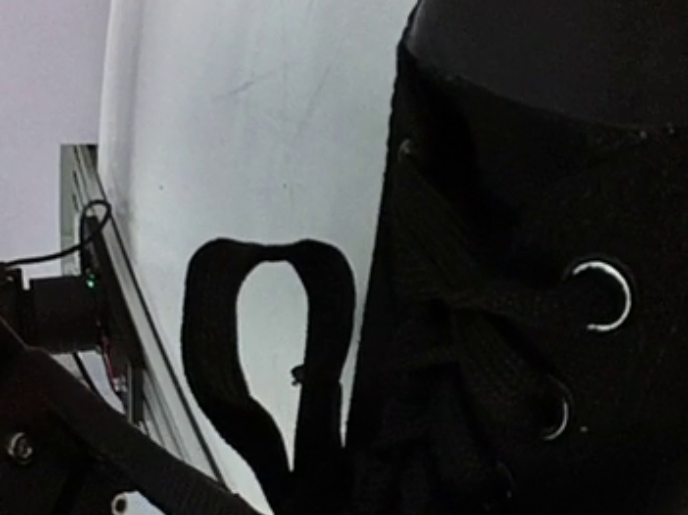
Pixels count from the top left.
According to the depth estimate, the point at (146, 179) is 45.2 cm from the camera.
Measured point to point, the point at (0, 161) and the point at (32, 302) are 18.8 cm apart.
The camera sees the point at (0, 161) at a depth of 58.8 cm.
